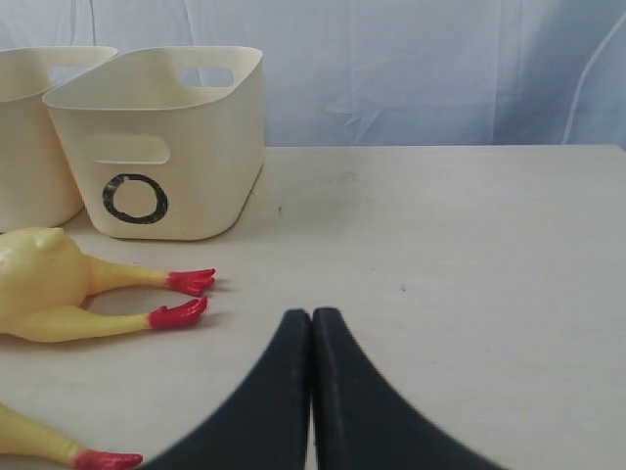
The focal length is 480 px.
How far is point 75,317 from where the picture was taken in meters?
0.37

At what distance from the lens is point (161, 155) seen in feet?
1.48

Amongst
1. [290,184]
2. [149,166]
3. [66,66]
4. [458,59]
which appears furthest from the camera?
[458,59]

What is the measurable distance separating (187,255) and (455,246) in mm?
263

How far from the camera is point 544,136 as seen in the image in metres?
0.77

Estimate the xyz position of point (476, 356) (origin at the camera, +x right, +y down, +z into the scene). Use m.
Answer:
(0.120, 0.103, 0.353)

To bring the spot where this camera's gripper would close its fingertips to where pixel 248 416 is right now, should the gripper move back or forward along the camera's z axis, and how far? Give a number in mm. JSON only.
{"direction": "back", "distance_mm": 48}

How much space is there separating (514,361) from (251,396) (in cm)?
32.0

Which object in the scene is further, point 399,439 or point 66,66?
point 66,66

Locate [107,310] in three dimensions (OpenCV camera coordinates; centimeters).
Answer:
(-17.1, 8.1, 40.7)

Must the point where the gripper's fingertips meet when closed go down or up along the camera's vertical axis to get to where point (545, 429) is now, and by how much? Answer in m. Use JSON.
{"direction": "down", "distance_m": 0.101}

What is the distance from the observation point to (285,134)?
2.660ft

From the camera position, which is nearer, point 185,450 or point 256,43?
point 185,450

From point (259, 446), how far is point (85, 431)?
302mm

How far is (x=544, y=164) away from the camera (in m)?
0.62

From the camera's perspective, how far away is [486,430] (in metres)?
0.30

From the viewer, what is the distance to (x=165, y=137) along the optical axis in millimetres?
417

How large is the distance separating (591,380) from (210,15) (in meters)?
0.67

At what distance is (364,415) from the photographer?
7.2 cm

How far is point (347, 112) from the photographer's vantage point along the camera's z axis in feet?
2.54

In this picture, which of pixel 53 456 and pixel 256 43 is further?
pixel 256 43

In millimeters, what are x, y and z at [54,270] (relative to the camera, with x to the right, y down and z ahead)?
(-193, 42, 366)

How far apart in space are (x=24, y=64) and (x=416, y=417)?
73.6cm

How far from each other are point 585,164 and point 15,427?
64.6 cm

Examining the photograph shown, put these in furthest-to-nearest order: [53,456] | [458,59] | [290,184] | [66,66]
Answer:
[458,59]
[66,66]
[290,184]
[53,456]

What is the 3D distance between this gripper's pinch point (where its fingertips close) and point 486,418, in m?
0.24

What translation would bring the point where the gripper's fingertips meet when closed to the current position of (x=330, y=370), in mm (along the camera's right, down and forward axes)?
(4, -4, -34)
